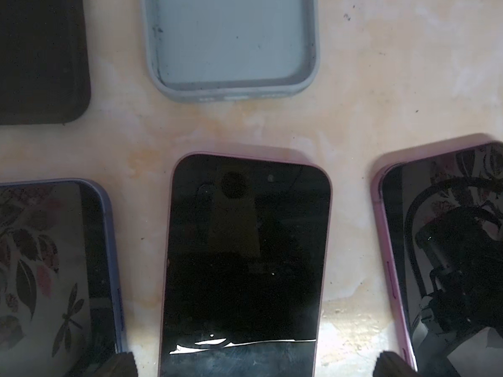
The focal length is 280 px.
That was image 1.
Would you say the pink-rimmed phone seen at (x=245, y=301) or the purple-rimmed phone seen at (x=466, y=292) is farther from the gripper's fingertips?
the purple-rimmed phone
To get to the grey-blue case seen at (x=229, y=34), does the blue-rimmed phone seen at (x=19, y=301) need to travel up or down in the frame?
up
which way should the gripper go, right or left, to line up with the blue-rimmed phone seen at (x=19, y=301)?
left
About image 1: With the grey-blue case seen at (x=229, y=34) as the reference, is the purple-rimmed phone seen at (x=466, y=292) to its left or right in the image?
right
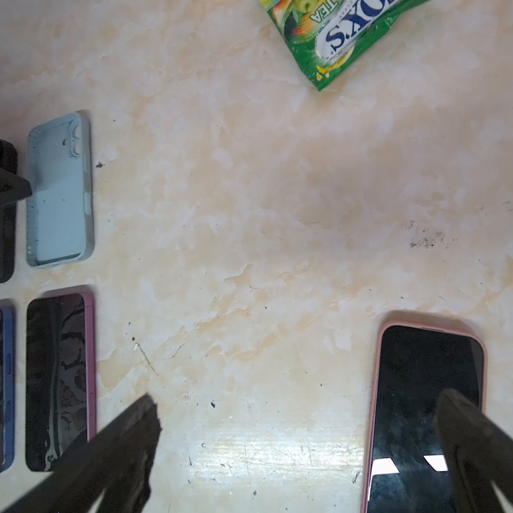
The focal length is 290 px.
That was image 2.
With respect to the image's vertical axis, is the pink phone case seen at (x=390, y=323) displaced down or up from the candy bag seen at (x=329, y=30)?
down
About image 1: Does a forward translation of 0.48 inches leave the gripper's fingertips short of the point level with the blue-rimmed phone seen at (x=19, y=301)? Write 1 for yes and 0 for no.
1
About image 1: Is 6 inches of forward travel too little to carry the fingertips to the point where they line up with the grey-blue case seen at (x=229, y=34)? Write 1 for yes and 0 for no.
0
